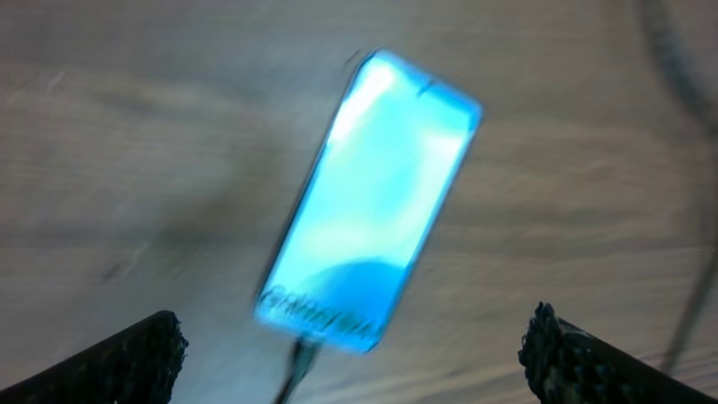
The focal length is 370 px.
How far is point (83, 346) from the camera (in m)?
0.18
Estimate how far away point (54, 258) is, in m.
0.18
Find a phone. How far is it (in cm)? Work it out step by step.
Position in the image: (405, 124)
Endpoints: (308, 336), (428, 73)
Size in pixels = √((428 - 308)² + (336 - 73)²) = 289 px
Actual size ≈ 16.4 cm
Depth = focal length · actual size / size in pixels = 370 · 16.4 / 289 = 21.0 cm
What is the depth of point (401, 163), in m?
0.20
